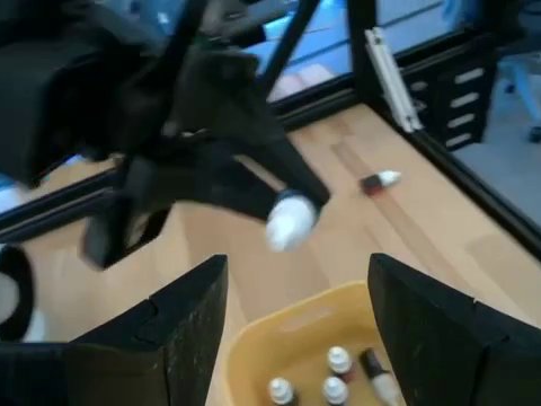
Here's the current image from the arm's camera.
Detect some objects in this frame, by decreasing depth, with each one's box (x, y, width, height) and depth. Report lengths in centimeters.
- yellow plastic bin: [224, 282, 166, 124]; 30.9 cm
- black white bottle: [360, 348, 40, 58]; 29.0 cm

